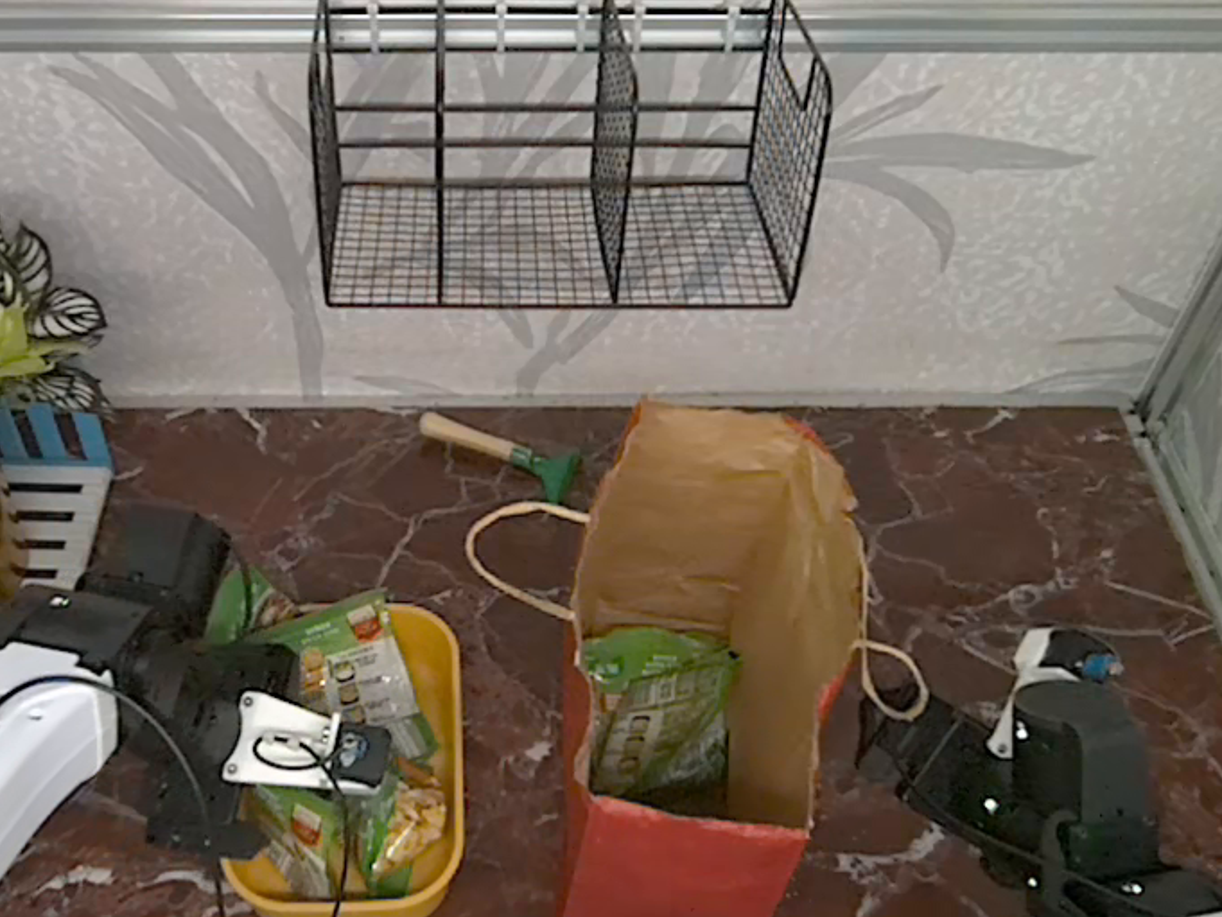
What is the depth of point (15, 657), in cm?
59.2
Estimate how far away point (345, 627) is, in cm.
99.2
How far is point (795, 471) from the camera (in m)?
0.906
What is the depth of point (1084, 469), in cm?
119.1
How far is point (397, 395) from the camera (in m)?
1.265
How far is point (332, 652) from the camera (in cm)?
99.2
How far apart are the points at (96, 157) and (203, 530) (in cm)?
48.8
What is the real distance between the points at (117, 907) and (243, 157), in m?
0.589
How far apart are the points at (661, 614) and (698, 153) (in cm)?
37.7
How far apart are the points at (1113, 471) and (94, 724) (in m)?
0.968
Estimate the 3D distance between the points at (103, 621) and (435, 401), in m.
0.676
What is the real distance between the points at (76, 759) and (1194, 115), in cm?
98.6
